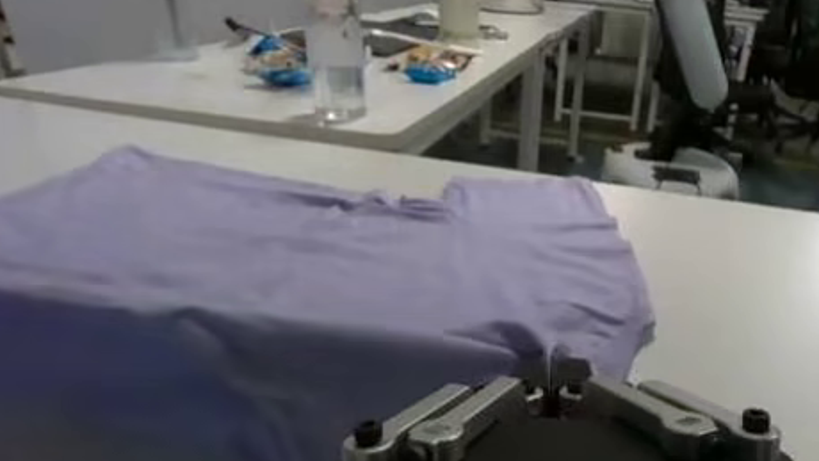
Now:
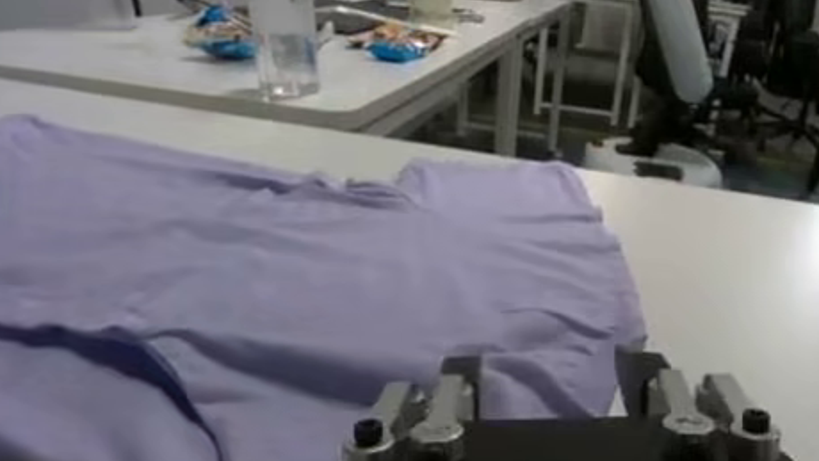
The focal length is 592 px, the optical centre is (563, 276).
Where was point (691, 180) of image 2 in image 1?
[707, 185]
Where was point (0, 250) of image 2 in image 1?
[142, 259]
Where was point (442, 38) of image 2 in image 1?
[470, 57]
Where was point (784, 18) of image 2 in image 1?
[801, 21]
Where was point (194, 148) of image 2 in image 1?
[270, 171]
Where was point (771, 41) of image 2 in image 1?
[789, 45]
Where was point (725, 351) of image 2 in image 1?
[715, 336]
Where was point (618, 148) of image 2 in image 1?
[637, 153]
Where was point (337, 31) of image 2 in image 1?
[374, 53]
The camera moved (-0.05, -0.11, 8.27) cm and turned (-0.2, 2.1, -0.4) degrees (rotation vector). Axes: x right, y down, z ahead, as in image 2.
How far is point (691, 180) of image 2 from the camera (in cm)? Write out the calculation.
Match in image 1: (707, 185)
Lens distortion: small
Without the rotation = (707, 185) rotated by (0.2, -2.1, 0.4) degrees = (685, 185)
Disparity in x = 685 − 691 = -6 px, too small to triangulate
Estimated depth ≈ 224.7 cm
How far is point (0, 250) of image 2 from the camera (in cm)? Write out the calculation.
Match in image 1: (142, 259)
Lens distortion: small
Without the rotation = (142, 259) rotated by (0.2, -2.1, 0.4) degrees = (109, 253)
Disparity in x = 109 − 0 = 109 px
Pixels from centre = 109 − 563 = -454 px
Depth = (focal length × move right − pixels from centre × move ahead) ÷ disparity = (592 × (-0.05) − (-454) × 8.27) ÷ 109 = (-29.6 − (-3754.58)) ÷ 109 = 3724.98 ÷ 109 = 34.2 cm
